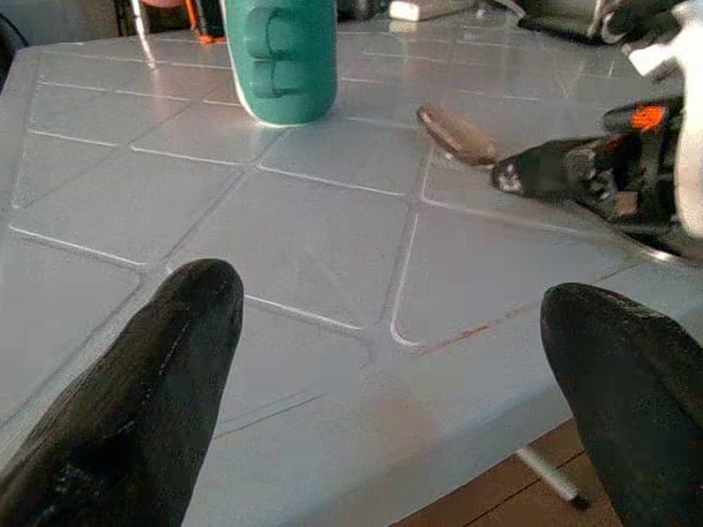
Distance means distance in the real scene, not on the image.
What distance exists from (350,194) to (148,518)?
0.213 m

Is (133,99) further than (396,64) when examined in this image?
No

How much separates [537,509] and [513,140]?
0.768 metres

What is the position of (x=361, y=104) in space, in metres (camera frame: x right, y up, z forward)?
(0.009, 0.133, 0.388)

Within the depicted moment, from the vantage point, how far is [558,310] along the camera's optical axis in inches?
3.69

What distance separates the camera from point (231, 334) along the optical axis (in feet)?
0.318

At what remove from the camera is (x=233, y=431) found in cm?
14.2

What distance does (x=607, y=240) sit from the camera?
8.62 inches

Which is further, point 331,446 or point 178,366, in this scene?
point 331,446

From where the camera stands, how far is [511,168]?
0.252 meters

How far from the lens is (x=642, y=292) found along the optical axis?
188 millimetres

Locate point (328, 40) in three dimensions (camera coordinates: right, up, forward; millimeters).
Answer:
(-16, 153, 320)

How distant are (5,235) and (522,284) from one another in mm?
252

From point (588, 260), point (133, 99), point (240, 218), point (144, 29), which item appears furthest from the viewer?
point (144, 29)

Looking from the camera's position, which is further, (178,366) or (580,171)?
(580,171)

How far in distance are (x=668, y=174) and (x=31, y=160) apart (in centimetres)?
37.3

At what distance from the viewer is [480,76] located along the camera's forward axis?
17.88 inches

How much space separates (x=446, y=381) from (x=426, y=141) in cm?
20.6

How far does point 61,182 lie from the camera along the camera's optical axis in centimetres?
28.8

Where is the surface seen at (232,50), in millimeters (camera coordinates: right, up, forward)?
(-82, 147, 321)

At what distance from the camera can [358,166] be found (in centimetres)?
29.0

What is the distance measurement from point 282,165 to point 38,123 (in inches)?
9.21

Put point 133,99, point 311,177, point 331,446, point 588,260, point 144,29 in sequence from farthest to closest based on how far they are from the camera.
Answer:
1. point 144,29
2. point 133,99
3. point 311,177
4. point 588,260
5. point 331,446
